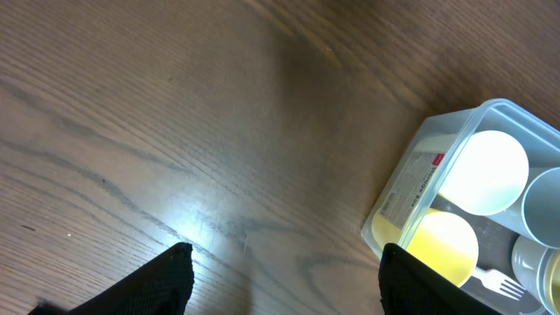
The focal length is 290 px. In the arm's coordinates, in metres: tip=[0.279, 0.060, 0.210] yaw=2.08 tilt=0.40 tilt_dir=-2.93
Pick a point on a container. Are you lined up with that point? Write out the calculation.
Container: pixel (409, 196)
Spot straight below the gripper: (256, 173)
Gap right in the picture ≈ 0.140 m
Gap up in the picture ≈ -0.014 m
Picture right, in the arm's axes = (cos(yaw), sin(yaw)) = (cos(2.08), sin(2.08)) = (-0.487, 0.873)
Picture up, in the arm's axes = (-sin(yaw), cos(yaw)) = (-0.873, -0.487)
Move = gap right * picture right + gap up * picture up = 0.140 * (-0.487, 0.873) + (-0.014) * (-0.873, -0.487) = (-0.056, 0.129) m
New position = tip + move = (0.279, 0.060) + (-0.056, 0.129) = (0.223, 0.189) m
Distance to move = sqrt((-0.056)^2 + 0.129^2) = 0.141 m
Lined up (within 0.02 m)? 0.141 >= 0.02, so no
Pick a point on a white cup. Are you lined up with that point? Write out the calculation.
White cup: pixel (529, 218)
Spot straight below the gripper: (256, 173)
Gap right in the picture ≈ 0.251 m
Gap up in the picture ≈ -0.032 m
Picture right, in the arm's axes = (cos(yaw), sin(yaw)) = (cos(2.08), sin(2.08)) = (-0.487, 0.873)
Picture up, in the arm's axes = (-sin(yaw), cos(yaw)) = (-0.873, -0.487)
Move = gap right * picture right + gap up * picture up = 0.251 * (-0.487, 0.873) + (-0.032) * (-0.873, -0.487) = (-0.094, 0.235) m
New position = tip + move = (0.279, 0.060) + (-0.094, 0.235) = (0.185, 0.295) m
Distance to move = sqrt((-0.094)^2 + 0.235^2) = 0.253 m
Lined up (within 0.02 m)? 0.253 >= 0.02, so no
